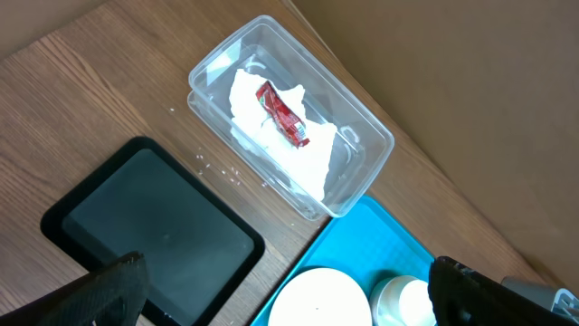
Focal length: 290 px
Point (493,125) has a depth from the camera of 50 cm.
Point (430,79) has a depth from the camera of 52 cm.
Point (330,124) has a depth from the camera of 58 cm.
Point (118,311) has a depth from the camera of 8 cm.
Point (188,211) has a depth from the camera of 48 cm.
